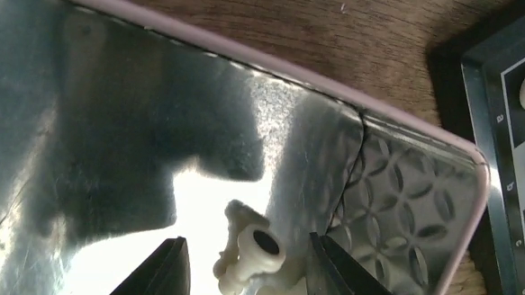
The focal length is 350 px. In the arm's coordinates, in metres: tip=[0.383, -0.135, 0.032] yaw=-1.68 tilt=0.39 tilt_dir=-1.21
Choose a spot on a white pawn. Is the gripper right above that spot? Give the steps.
White pawn: at (262, 252)
Where the gripper would land: (242, 247)
Gap right in the picture ≈ 0.005 m
Gap up in the picture ≈ -0.001 m
Picture right, in the arm's axes = (cos(yaw), sin(yaw)) = (cos(-1.68), sin(-1.68)) = (-0.109, -0.994)
Picture up, in the arm's axes = (-sin(yaw), cos(yaw)) = (0.994, -0.109)
Move = gap right × picture right + gap up × picture up = 0.005 × (-0.109, -0.994) + (-0.001) × (0.994, -0.109) = (-0.002, -0.005) m
Target = tip + move = (0.383, -0.135) + (-0.002, -0.005) = (0.381, -0.140) m
Length of the move = √((-0.002)² + (-0.005)²) = 0.005 m
Lined up (within 0.02 m)? 0.005 < 0.02, so yes
